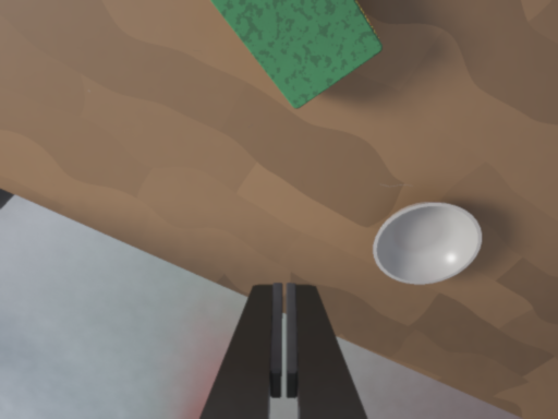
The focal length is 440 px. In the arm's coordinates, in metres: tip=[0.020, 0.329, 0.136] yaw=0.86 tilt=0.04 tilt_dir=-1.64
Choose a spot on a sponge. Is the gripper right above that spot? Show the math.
Sponge: at (303, 40)
Going straight down, the gripper lands at: (296, 32)
Gap right in the image ≈ 0.004 m
Gap up in the image ≈ -0.005 m
Image right, in the arm's axes = (cos(yaw), sin(yaw)) = (cos(0.86), sin(0.86)) = (0.652, 0.758)
Image up, in the arm's axes = (-sin(yaw), cos(yaw)) = (-0.758, 0.652)
Move = gap right × image right + gap up × image up = 0.004 × (0.652, 0.758) + (-0.005) × (-0.758, 0.652) = (0.006, 0.000) m
New position = tip + move = (0.020, 0.329) + (0.006, 0.000) = (0.026, 0.329) m
Length of the move = √(0.006² + 0.000²) = 0.006 m
Lined up (within 0.02 m)? 0.006 < 0.02, so yes
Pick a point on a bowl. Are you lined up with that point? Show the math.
Bowl: at (427, 242)
Going straight down, the gripper lands at: (296, 32)
Gap right in the image ≈ 0.121 m
Gap up in the image ≈ -0.190 m
Image right, in the arm's axes = (cos(yaw), sin(yaw)) = (cos(0.86), sin(0.86)) = (0.652, 0.758)
Image up, in the arm's axes = (-sin(yaw), cos(yaw)) = (-0.758, 0.652)
Move = gap right × image right + gap up × image up = 0.121 × (0.652, 0.758) + (-0.190) × (-0.758, 0.652) = (0.223, -0.032) m
New position = tip + move = (0.020, 0.329) + (0.223, -0.032) = (0.243, 0.297) m
Length of the move = √(0.223² + (-0.032)²) = 0.225 m
Lined up (within 0.02 m)? 0.225 ≥ 0.02, so no
